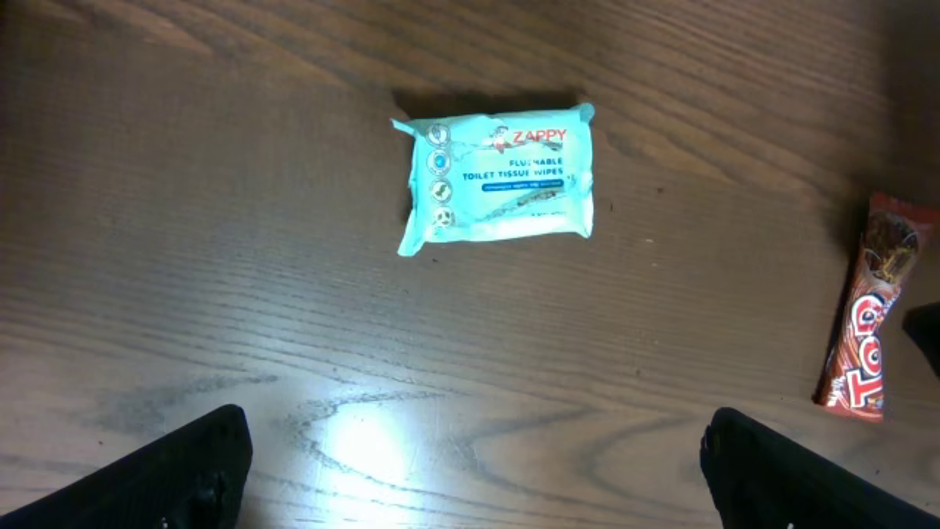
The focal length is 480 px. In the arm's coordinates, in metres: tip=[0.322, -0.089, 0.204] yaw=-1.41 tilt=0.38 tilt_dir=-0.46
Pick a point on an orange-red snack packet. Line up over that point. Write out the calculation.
Orange-red snack packet: pixel (849, 396)
Going straight down, the gripper lands at: (393, 269)
Error right in the image ~ 0.377 m
Error up in the image ~ -0.115 m
Image right, in the arm's axes = (cos(yaw), sin(yaw)) = (cos(-1.41), sin(-1.41)) = (0.160, -0.987)
Image up, in the arm's axes = (-sin(yaw), cos(yaw)) = (0.987, 0.160)
Move = error right * image right + error up * image up = 0.377 * (0.160, -0.987) + (-0.115) * (0.987, 0.160) = (-0.053, -0.390) m
New position = tip + move = (0.322, -0.089) + (-0.053, -0.390) = (0.269, -0.479) m
Distance to move = sqrt((-0.053)**2 + (-0.390)**2) = 0.394 m
Lined up before moving (within 0.02 m)? 0.394 >= 0.02, so no
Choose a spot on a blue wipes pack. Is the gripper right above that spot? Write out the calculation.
Blue wipes pack: pixel (501, 182)
Going straight down, the gripper lands at: (393, 269)
Error right in the image ~ 0.060 m
Error up in the image ~ 0.054 m
Image right, in the arm's axes = (cos(yaw), sin(yaw)) = (cos(-1.41), sin(-1.41)) = (0.160, -0.987)
Image up, in the arm's axes = (-sin(yaw), cos(yaw)) = (0.987, 0.160)
Move = error right * image right + error up * image up = 0.060 * (0.160, -0.987) + 0.054 * (0.987, 0.160) = (0.063, -0.051) m
New position = tip + move = (0.322, -0.089) + (0.063, -0.051) = (0.385, -0.140) m
Distance to move = sqrt(0.063**2 + (-0.051)**2) = 0.081 m
Lined up (within 0.02 m)? 0.081 >= 0.02, so no
